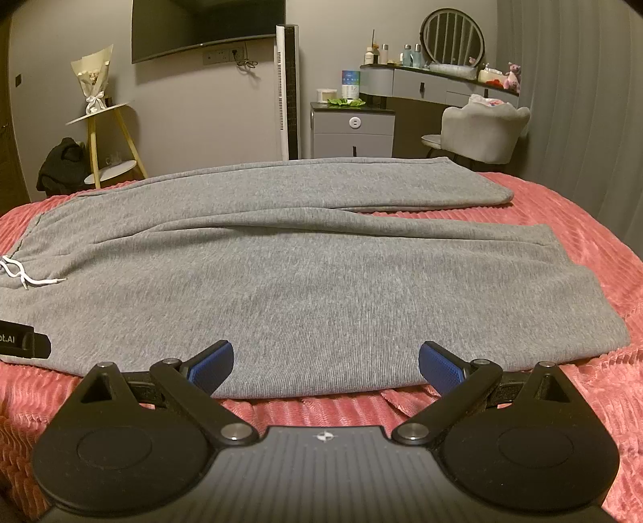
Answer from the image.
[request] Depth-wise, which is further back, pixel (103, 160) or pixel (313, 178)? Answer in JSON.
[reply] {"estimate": "pixel (103, 160)"}
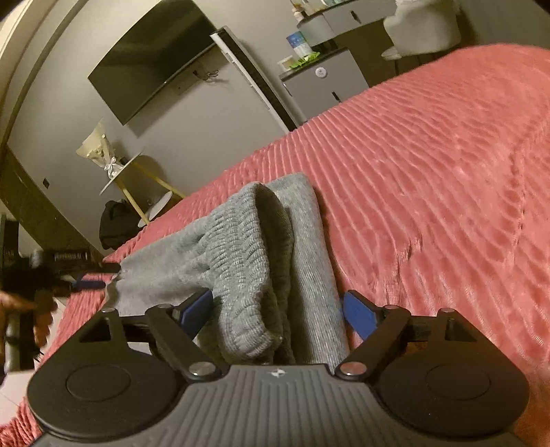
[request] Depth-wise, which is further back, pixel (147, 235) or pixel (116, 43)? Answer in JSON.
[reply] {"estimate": "pixel (116, 43)"}
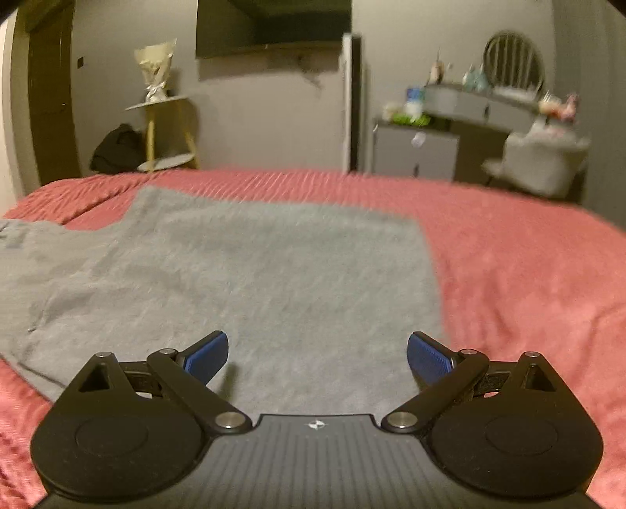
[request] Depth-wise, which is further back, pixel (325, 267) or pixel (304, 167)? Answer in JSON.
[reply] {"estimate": "pixel (304, 167)"}
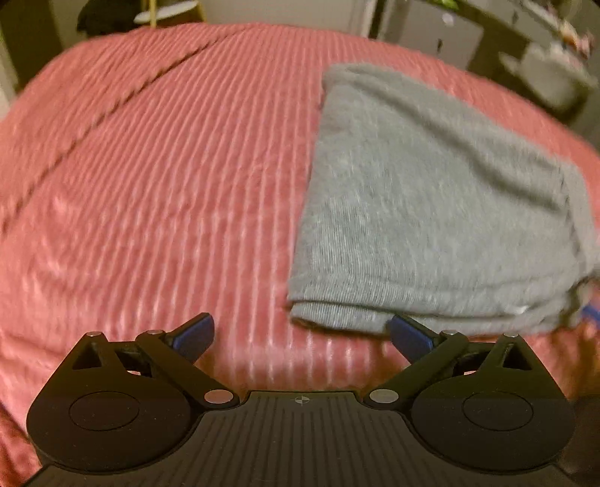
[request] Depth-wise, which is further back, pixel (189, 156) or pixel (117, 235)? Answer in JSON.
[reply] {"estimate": "pixel (189, 156)"}
